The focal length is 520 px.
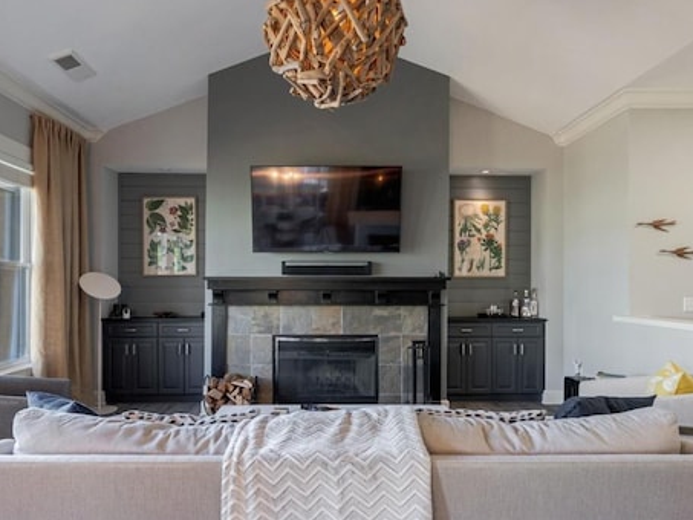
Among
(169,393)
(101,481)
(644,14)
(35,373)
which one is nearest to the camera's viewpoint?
(101,481)

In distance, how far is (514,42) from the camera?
434cm

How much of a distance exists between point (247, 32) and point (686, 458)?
4.49 meters

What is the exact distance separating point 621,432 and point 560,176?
4.57 meters

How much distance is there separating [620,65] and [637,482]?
354cm

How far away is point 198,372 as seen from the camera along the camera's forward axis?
5506 millimetres

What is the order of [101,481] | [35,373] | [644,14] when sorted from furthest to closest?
[35,373], [644,14], [101,481]

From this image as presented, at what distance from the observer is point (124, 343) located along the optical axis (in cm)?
543

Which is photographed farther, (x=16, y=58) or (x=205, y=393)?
(x=205, y=393)

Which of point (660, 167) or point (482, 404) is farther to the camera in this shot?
point (482, 404)

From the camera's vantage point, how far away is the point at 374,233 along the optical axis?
16.7 feet

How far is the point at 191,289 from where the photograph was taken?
592 centimetres

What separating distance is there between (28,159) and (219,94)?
187 cm

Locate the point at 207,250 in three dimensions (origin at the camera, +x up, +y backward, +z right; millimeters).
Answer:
(98, -5118, -1403)

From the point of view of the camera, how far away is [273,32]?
1.88m

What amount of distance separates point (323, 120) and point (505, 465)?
13.8 ft

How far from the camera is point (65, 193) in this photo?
4.83m

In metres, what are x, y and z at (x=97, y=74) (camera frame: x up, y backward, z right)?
(1.59, -4.36, -2.14)

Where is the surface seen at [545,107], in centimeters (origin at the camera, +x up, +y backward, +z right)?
(149, -523, 194)

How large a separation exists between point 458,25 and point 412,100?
3.36ft

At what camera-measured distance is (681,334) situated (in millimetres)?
3902

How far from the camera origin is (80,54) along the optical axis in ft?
13.1
